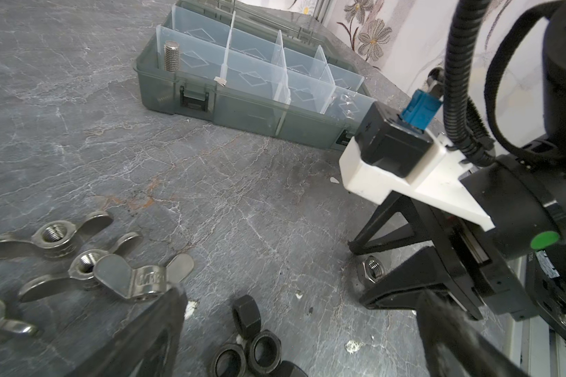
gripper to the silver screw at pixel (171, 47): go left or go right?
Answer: left
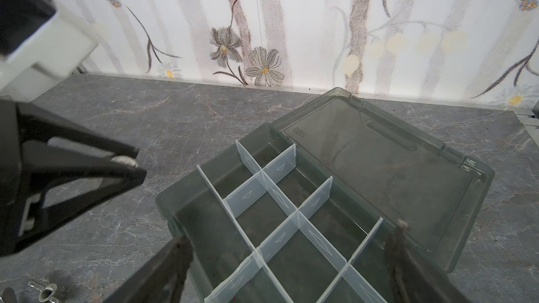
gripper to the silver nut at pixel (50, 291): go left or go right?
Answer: left
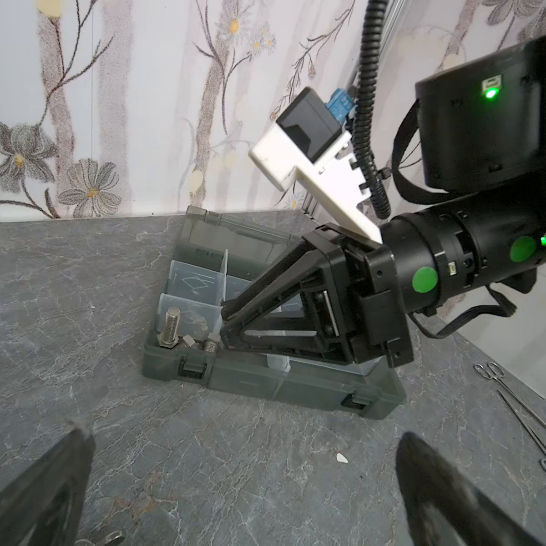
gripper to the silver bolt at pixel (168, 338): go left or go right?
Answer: left
